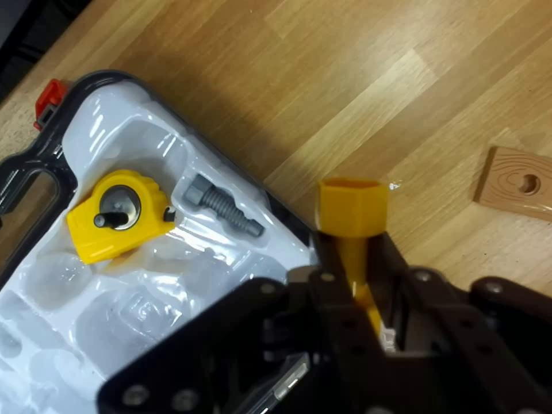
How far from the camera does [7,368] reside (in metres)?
0.294

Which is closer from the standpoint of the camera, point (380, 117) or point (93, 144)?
point (93, 144)

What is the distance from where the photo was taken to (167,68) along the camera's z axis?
0.294 m

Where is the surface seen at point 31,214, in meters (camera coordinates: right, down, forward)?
(-0.183, 0.005, 0.317)

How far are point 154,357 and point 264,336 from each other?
0.034 meters

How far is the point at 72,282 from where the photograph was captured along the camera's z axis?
0.282 metres

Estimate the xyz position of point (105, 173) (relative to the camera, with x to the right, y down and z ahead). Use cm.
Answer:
(-10.8, -2.1, 26.7)

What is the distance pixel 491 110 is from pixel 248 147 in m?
0.165

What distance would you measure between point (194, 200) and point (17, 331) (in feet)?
0.521

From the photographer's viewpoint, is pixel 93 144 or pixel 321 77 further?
pixel 321 77

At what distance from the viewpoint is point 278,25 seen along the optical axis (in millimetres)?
283

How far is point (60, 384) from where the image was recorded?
0.289 meters

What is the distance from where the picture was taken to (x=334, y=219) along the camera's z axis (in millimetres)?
160

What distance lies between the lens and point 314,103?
29.0cm

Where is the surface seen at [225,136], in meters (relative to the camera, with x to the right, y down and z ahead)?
(-0.036, -0.050, 0.299)

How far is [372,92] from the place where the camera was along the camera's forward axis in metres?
0.285

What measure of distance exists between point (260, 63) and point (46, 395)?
272 mm

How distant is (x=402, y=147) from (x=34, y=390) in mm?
305

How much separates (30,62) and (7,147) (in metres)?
0.064

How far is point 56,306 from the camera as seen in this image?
0.282 metres
